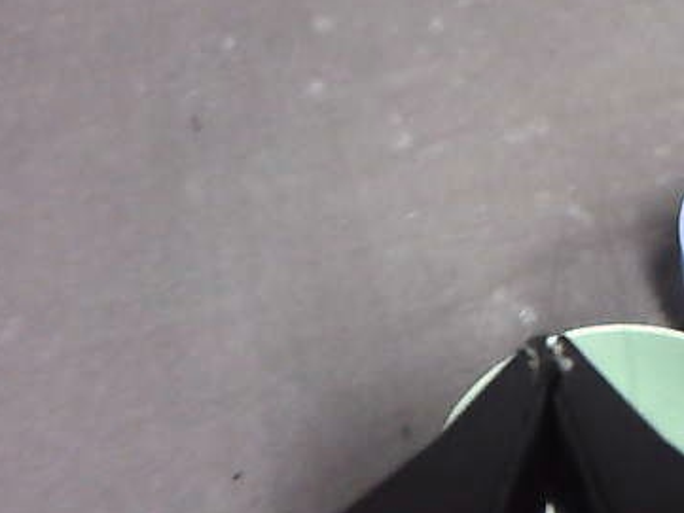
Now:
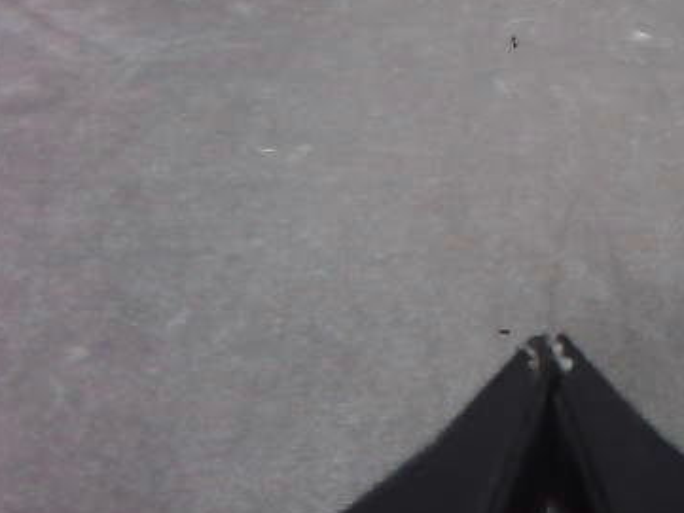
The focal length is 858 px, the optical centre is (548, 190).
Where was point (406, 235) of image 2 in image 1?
[135, 398]
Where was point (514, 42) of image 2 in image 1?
[196, 125]
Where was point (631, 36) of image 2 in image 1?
[308, 90]
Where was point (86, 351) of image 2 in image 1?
out of view
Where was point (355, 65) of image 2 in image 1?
[40, 197]
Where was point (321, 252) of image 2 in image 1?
[61, 440]
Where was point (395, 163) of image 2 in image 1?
[107, 315]
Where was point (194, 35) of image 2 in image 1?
out of view
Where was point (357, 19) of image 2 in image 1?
[28, 131]
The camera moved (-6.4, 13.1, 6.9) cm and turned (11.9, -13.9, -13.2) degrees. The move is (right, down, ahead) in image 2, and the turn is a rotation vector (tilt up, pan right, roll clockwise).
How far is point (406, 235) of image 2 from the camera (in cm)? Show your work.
In image 1: (135, 398)
Lens distortion: small
Without the rotation = (135, 398) rotated by (-11.9, 13.9, 13.2) degrees = (297, 493)
Shift in y = 493 - 235 = 258 px
Pixels from centre = 493 - 190 = 303 px
Depth = (focal length * move down - pixels from centre * move ahead) / shift = (858 * 13.1 - 303 * 6.9) / 258 = (11239.8 - 2090.7) / 258 = 9149.1 / 258 = 35.5 cm
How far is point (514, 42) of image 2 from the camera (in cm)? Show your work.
In image 1: (196, 125)
Lens distortion: small
Without the rotation = (196, 125) rotated by (-11.9, 13.9, 13.2) degrees = (423, 251)
Shift in y = 251 - 42 = 209 px
Pixels from centre = 251 - 190 = 61 px
Depth = (focal length * move down - pixels from centre * move ahead) / shift = (858 * 13.1 - 61 * 6.9) / 209 = (11239.8 - 420.9) / 209 = 10818.9 / 209 = 51.8 cm
